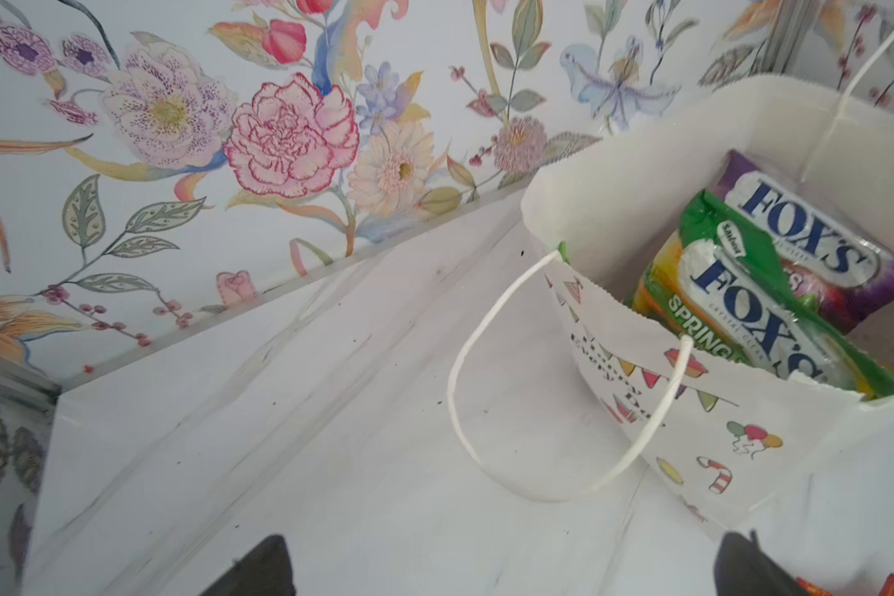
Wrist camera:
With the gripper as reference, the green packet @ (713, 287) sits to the right.
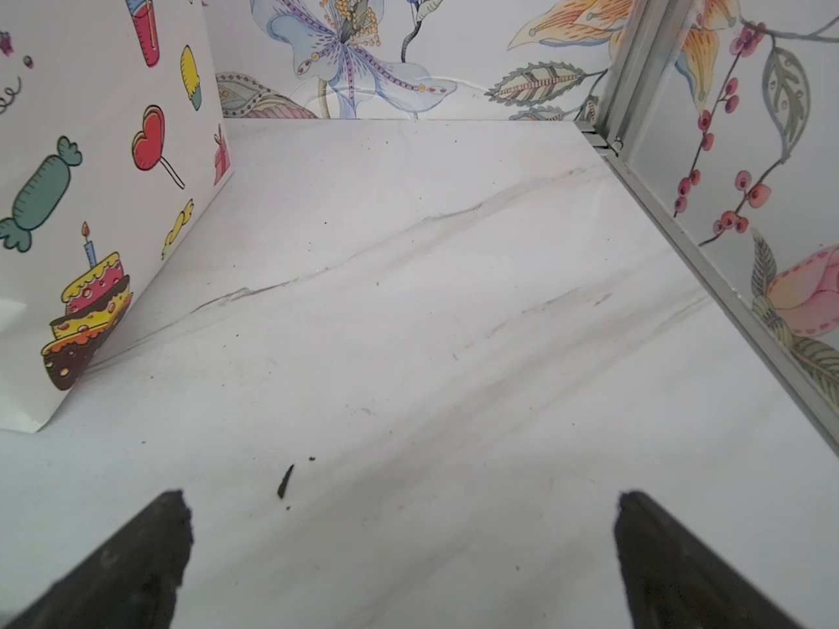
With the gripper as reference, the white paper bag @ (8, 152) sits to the left.
